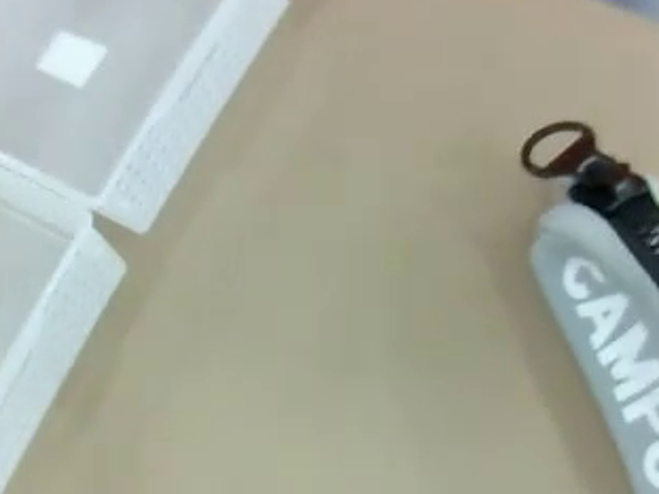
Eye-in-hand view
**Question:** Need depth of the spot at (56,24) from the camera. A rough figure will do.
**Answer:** 55 centimeters.

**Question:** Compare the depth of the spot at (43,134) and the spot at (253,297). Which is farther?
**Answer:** The spot at (43,134).

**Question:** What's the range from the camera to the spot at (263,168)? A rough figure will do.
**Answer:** 47 centimeters.

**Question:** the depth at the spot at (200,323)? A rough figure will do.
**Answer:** 44 centimeters.

